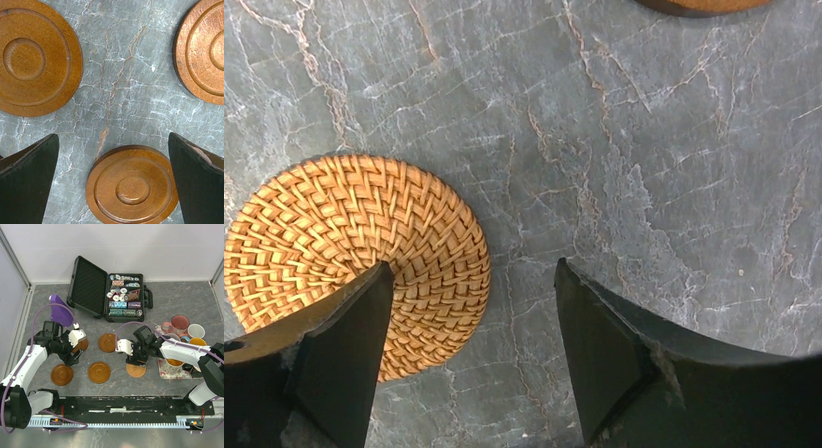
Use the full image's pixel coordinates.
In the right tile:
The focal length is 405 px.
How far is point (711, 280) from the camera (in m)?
0.183
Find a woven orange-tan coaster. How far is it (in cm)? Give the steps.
Location: (355, 243)
Opposite edges: (237, 214), (486, 306)
Size in pixels = sqrt((486 - 237)**2 + (306 - 214)**2) = 265 px
Actual size ~ 10.0 cm
Distance from the camera = focal length * actual size / size in pixels = 405 * 10.0 / 265 = 15.3 cm
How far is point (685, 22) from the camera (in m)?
0.143
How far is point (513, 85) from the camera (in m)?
0.143
